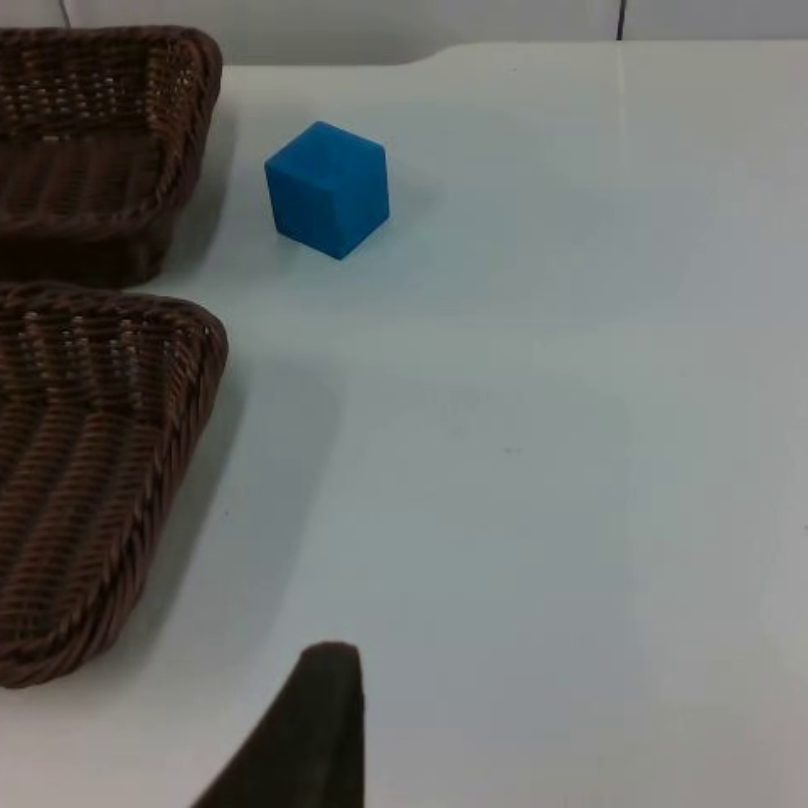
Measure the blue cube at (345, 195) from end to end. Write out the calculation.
Actual size ≈ 7.6 cm
Edge pixels: (268, 161), (388, 214)
Size in the image = √((388 - 268)² + (214 - 161)²) = 131 px
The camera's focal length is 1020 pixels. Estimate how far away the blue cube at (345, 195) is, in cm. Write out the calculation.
Depth = focal length × actual size / size in the image = 1020 × 7.6 / 131 = 59.2 cm
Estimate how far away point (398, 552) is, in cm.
45.6
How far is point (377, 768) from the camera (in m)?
0.393
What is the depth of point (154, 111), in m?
0.643
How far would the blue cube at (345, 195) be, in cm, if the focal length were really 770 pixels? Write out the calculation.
Depth = focal length × actual size / size in the image = 770 × 7.6 / 131 = 44.7 cm
